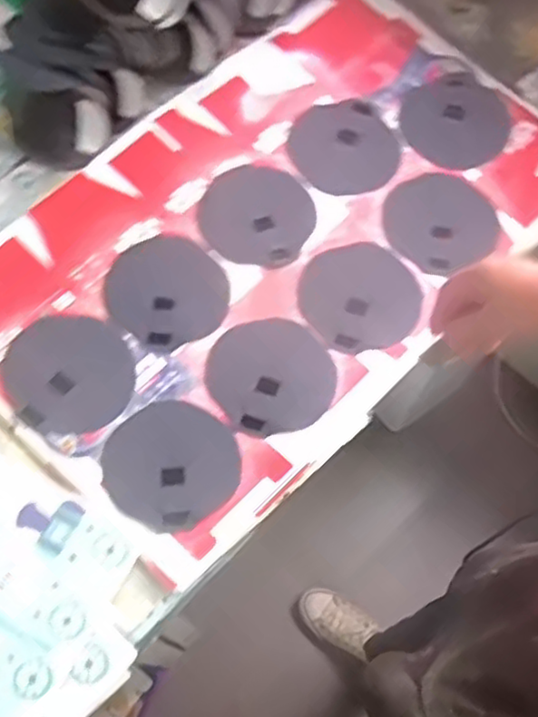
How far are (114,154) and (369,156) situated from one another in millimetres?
338

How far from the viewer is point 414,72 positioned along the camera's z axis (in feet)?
3.441

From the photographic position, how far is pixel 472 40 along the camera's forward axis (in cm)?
105.9

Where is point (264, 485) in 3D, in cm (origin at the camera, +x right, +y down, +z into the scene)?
(-0.5, 14.5, 76.2)

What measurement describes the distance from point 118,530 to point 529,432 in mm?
1223

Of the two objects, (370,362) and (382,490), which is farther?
(382,490)

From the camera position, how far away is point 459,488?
6.480ft

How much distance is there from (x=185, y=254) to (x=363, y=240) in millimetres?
231

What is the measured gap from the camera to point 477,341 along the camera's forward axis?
643 mm

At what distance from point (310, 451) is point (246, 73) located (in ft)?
1.831

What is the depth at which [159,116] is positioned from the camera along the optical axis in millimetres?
987

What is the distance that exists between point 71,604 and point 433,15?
976 mm

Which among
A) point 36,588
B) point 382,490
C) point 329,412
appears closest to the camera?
point 36,588

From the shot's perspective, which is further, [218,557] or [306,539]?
[306,539]

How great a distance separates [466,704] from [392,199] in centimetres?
64.0

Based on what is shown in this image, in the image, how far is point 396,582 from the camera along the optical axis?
2047 mm

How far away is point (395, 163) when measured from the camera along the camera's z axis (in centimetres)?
98.2

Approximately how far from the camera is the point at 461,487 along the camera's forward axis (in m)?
1.974

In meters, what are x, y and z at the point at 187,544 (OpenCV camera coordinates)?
(-0.089, 0.203, 0.724)

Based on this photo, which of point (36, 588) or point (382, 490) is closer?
point (36, 588)

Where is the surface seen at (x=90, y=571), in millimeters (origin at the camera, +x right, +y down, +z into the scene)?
(-191, 229, 711)

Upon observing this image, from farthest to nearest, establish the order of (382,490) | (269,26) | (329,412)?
(382,490) > (269,26) > (329,412)

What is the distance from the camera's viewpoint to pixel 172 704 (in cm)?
184.3
